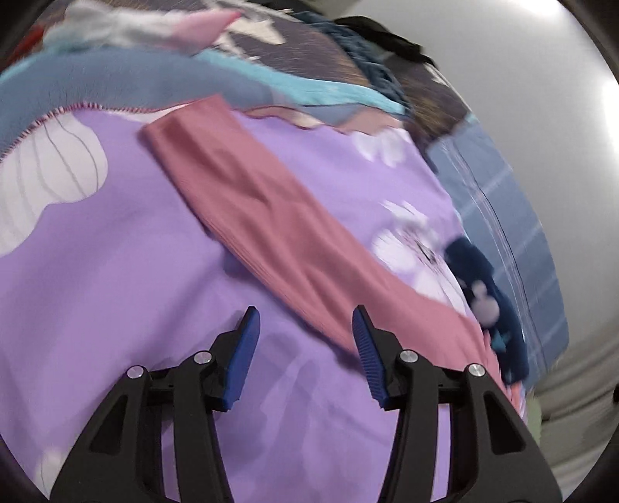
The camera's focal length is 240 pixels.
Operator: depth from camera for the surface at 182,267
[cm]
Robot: 9.6 centimetres
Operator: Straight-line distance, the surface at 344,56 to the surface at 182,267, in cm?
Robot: 60.5 centimetres
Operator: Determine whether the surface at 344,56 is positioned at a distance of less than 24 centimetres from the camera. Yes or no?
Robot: no
